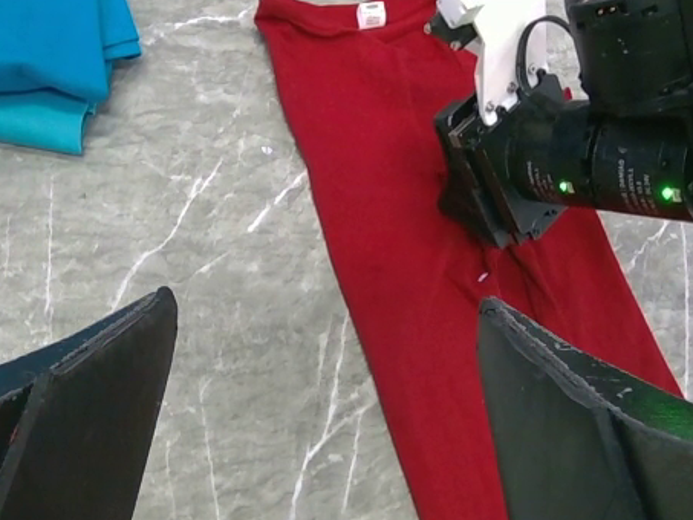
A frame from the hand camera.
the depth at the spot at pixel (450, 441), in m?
~0.389 m

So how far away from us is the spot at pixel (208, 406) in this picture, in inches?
~13.9 in

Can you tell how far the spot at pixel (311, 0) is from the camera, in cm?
~50.2 cm

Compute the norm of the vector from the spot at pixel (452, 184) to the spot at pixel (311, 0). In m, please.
~0.220 m

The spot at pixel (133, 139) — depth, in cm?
~39.8 cm

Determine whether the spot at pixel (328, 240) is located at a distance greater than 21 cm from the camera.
yes

